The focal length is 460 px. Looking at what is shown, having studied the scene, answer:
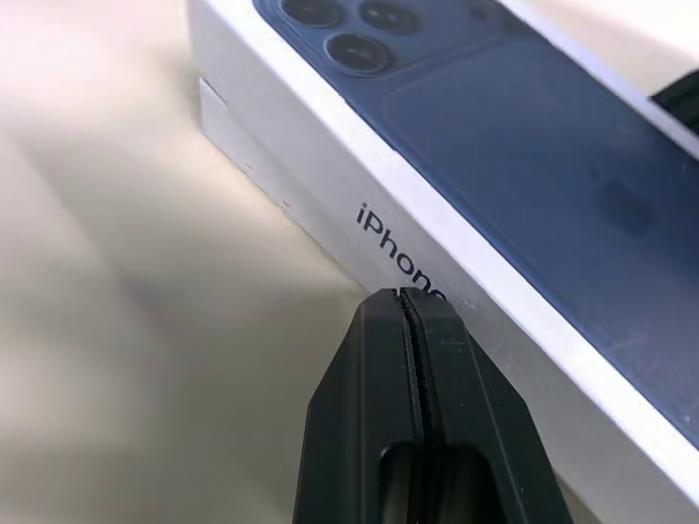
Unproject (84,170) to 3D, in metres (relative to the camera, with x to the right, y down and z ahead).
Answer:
(-0.069, -0.024, 0.119)

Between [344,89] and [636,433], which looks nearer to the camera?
[636,433]

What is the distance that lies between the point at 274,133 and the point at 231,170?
29 mm

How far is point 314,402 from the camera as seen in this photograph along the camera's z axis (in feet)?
0.214

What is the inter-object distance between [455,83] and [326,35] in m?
0.033

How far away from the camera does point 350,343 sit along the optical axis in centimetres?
7.3

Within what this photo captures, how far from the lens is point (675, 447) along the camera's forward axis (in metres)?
0.075

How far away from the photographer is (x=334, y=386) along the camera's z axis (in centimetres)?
6.6

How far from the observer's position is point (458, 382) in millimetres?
64

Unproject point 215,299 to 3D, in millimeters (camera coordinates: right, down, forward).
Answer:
(-33, 9, 111)

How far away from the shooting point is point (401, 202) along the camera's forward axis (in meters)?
0.085

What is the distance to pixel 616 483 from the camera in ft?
0.262

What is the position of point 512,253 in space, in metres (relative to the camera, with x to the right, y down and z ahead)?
(0.033, -0.002, 0.092)

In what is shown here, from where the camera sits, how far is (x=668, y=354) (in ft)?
0.277

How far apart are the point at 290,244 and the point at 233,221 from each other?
0.016 m

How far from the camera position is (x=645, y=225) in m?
0.101

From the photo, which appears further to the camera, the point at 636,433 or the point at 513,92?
the point at 513,92

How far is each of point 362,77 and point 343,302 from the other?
0.055m

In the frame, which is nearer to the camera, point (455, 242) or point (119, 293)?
point (455, 242)

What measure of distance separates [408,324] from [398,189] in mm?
26

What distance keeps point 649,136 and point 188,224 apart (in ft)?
0.412
